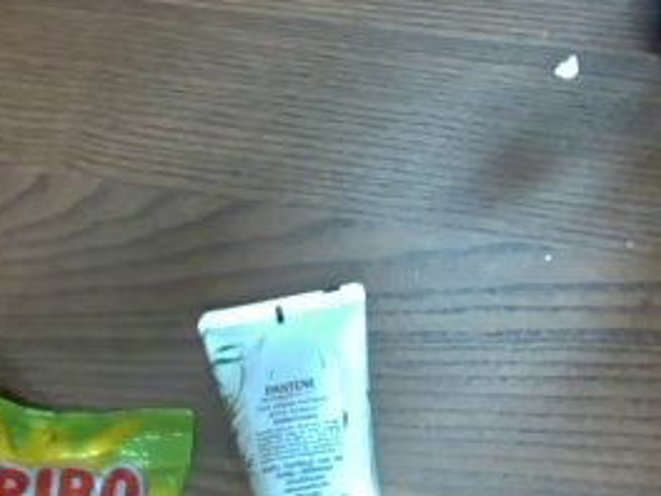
[request] What's the camera depth reading for point [564, 18]?
A. 20 cm
B. 75 cm
C. 39 cm
[reply] C
[request] What's the camera depth reading for point [131, 399]?
A. 72 cm
B. 38 cm
[reply] B
[request] What's the camera depth reading for point [103, 206]?
A. 21 cm
B. 38 cm
[reply] B
[request] What's the camera depth reading for point [143, 146]?
A. 70 cm
B. 127 cm
C. 38 cm
[reply] C
